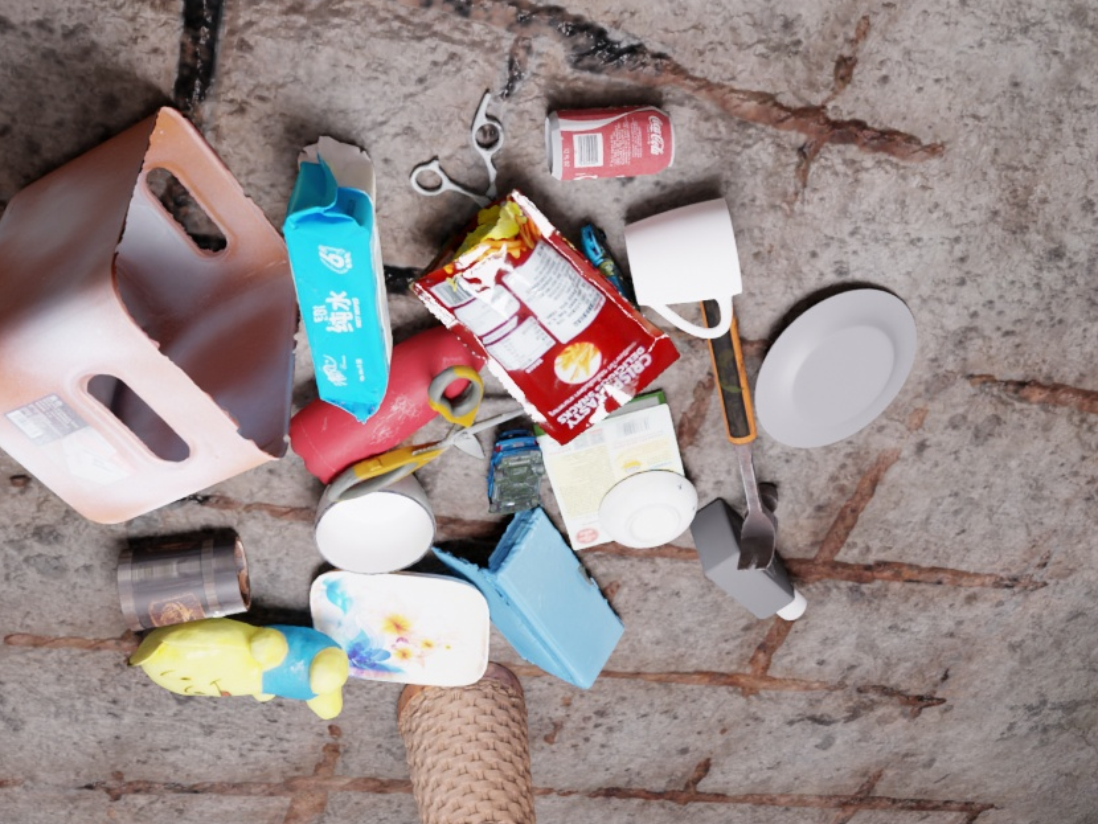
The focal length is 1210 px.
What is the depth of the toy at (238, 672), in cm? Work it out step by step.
Edge pixels: (139, 644), (347, 677)
Physical size ≈ 21.7 cm
Size in pixels = √((347 - 139)² + (677 - 644)²) = 211 px
Distance = focal length × physical size / size in pixels = 1210 × 21.7 / 211 = 124.4 cm
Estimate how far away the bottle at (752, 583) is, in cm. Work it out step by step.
Edge pixels: (697, 511), (798, 616)
Physical size ≈ 15.9 cm
Size in pixels = √((798 - 697)² + (616 - 511)²) = 146 px
Distance = focal length × physical size / size in pixels = 1210 × 15.9 / 146 = 131.8 cm
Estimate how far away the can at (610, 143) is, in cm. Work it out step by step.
Edge pixels: (547, 146), (673, 140)
Physical size ≈ 10.0 cm
Size in pixels = √((673 - 547)² + (146 - 140)²) = 126 px
Distance = focal length × physical size / size in pixels = 1210 × 10.0 / 126 = 96.0 cm
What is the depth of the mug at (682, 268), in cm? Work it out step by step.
Edge pixels: (704, 201), (703, 338)
Physical size ≈ 11.7 cm
Size in pixels = √((704 - 703)² + (338 - 201)²) = 137 px
Distance = focal length × physical size / size in pixels = 1210 × 11.7 / 137 = 103.3 cm
